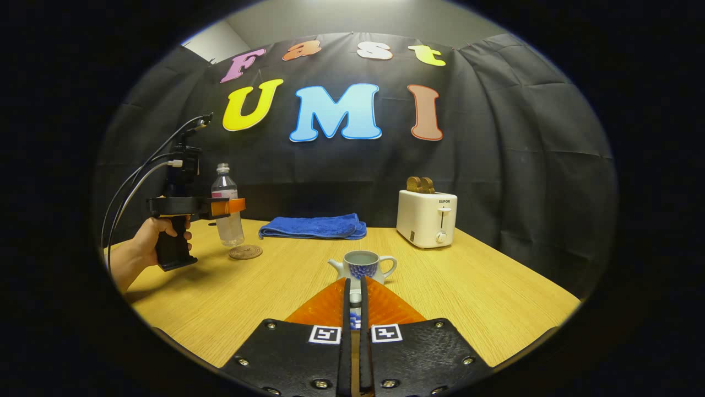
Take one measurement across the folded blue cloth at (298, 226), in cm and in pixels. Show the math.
Actual size ≈ 35.7 cm
Edge pixels: (262, 226), (365, 226)
Size in pixels = 365 - 262 = 103 px
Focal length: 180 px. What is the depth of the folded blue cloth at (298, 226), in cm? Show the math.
Depth = focal length * actual size / size in pixels = 180 * 35.7 / 103 = 62.4 cm
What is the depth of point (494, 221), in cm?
55.7
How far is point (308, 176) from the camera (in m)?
0.652
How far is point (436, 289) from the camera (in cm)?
25.1
